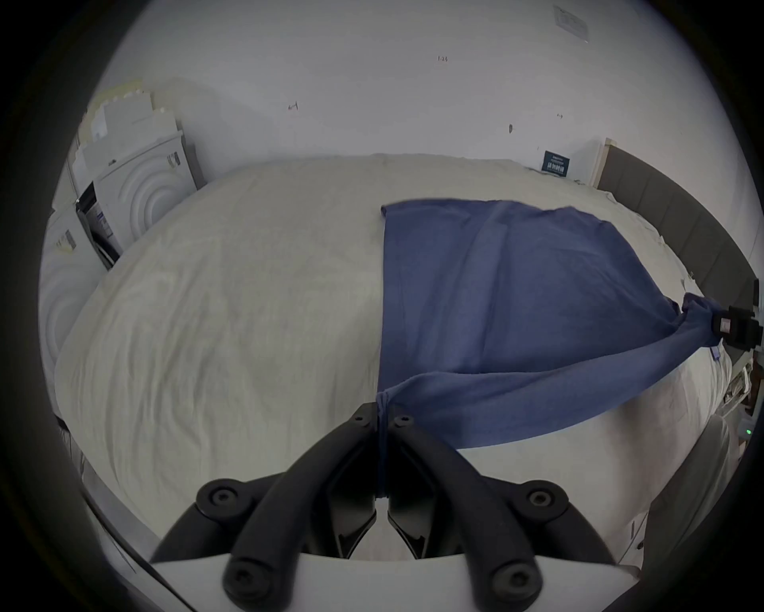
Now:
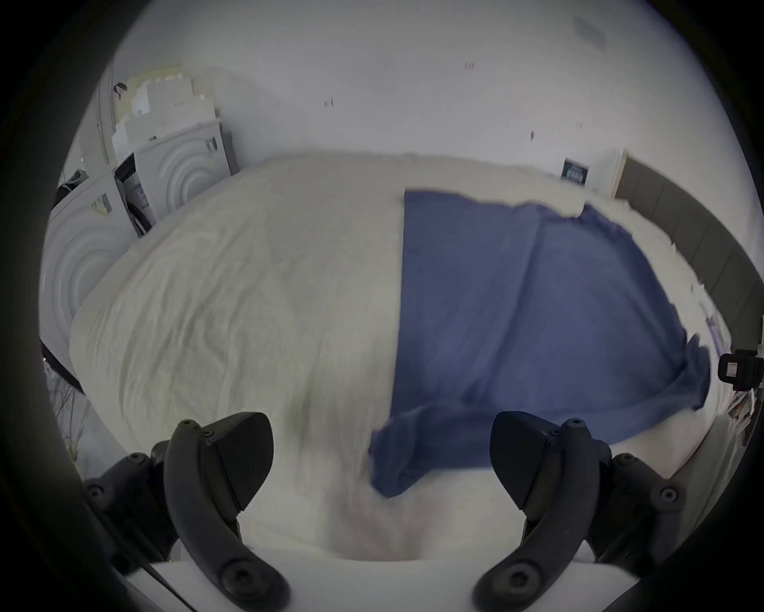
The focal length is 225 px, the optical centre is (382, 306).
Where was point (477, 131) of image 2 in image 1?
[451, 126]
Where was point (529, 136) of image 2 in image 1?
[507, 129]
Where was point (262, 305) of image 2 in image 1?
[222, 376]
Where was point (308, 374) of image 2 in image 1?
[280, 463]
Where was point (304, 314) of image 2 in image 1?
[267, 389]
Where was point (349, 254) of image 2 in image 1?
[311, 303]
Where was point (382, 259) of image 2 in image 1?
[349, 307]
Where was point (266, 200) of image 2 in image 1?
[225, 226]
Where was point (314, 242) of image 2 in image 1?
[273, 286]
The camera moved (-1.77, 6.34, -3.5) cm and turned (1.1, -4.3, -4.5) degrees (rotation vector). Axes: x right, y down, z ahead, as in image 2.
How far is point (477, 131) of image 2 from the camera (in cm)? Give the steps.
In image 1: (451, 126)
Lens distortion: too large to triangulate
Depth ≈ 78.5 cm
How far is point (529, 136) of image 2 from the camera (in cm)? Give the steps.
In image 1: (507, 129)
Lens distortion: too large to triangulate
Depth ≈ 73.0 cm
